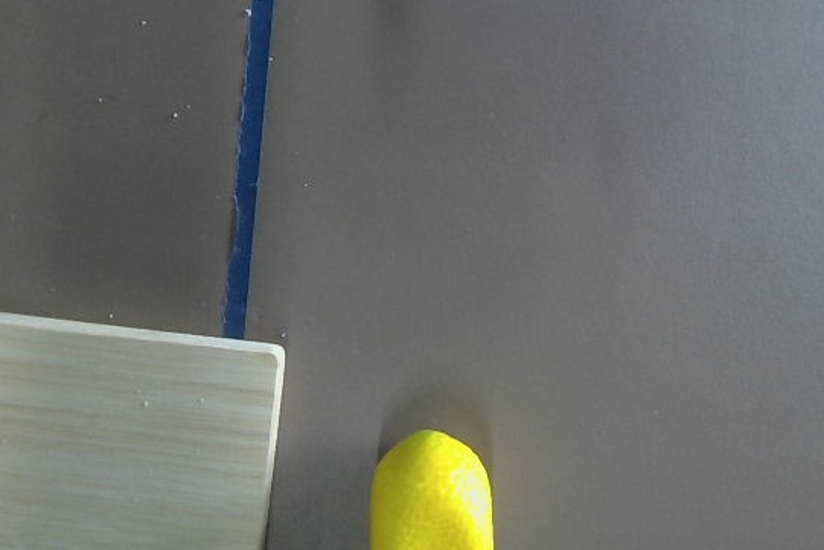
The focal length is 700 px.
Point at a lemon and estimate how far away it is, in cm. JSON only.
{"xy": [430, 491], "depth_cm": 28.2}
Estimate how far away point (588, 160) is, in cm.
32.3
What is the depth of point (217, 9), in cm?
31.6
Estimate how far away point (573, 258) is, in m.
0.324
